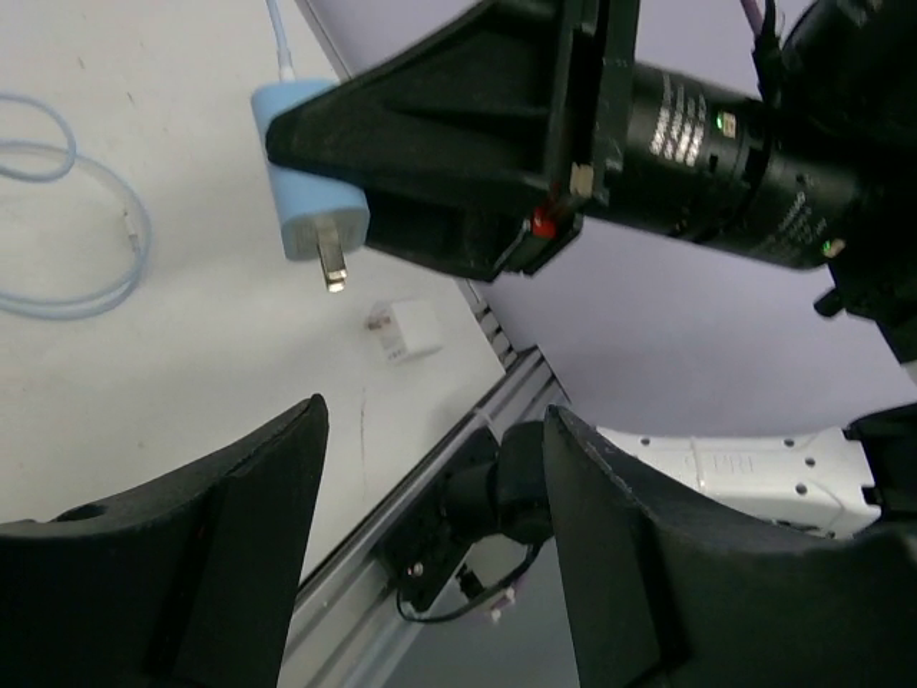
> Is it correct to say that the white charger block at (406, 326) sits farther from the camera than the prong at (325, 232)?
Yes
> Suppose a sound pulse were emitted from the camera. Which would it hit sooner, the prong at (325, 232) or the white charger block at (406, 326)?
The prong
